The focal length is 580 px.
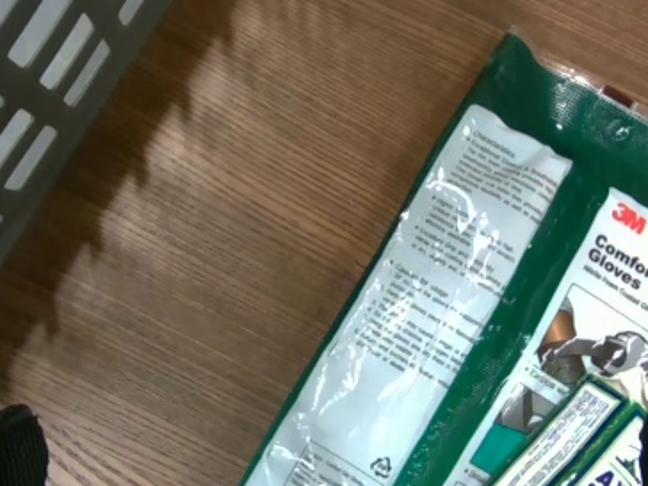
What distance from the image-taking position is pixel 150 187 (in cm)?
26.1

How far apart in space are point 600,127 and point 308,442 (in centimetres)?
18.8

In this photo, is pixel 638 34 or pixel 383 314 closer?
pixel 383 314

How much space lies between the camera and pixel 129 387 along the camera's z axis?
0.254 m

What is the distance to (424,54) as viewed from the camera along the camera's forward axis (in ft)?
0.871

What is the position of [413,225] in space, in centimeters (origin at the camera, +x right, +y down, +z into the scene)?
(3.8, -0.8, 24.3)

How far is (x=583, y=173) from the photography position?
0.800ft

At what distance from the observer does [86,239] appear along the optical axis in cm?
26.0

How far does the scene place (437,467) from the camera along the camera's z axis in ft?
0.746

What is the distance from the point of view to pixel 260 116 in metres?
0.264

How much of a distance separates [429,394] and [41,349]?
0.549ft

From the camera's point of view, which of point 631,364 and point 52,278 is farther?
point 52,278

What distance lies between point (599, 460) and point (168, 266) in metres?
0.190

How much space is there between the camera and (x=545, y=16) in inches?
10.49

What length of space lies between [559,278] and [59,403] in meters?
0.220

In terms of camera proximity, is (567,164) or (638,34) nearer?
(567,164)

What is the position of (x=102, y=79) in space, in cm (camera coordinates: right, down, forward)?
(-8.7, -6.4, 22.9)

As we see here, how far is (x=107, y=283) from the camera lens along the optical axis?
25.8 centimetres

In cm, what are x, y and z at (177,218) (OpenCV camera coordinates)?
(-6.5, -1.1, 26.0)

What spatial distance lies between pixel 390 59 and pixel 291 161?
0.066 metres

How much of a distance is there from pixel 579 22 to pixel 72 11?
0.720 feet
